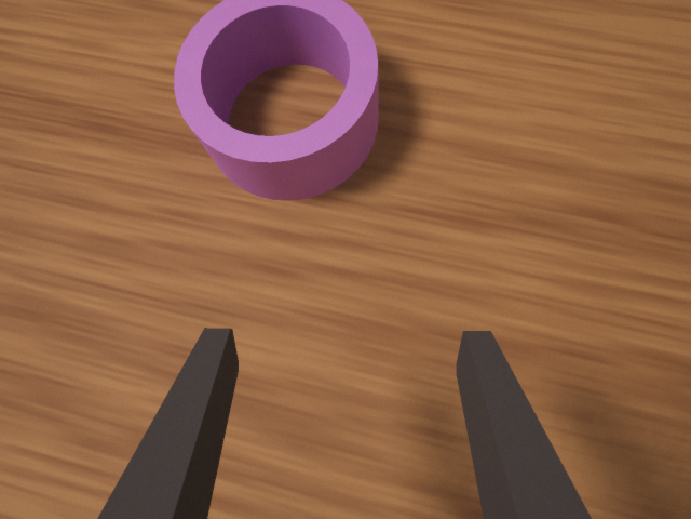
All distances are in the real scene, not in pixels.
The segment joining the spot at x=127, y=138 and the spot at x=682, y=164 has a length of 31.8 cm.
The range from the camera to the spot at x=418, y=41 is 30.3 cm.
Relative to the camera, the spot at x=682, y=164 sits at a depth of 27.0 cm.
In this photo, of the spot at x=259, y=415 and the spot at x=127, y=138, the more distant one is the spot at x=127, y=138.
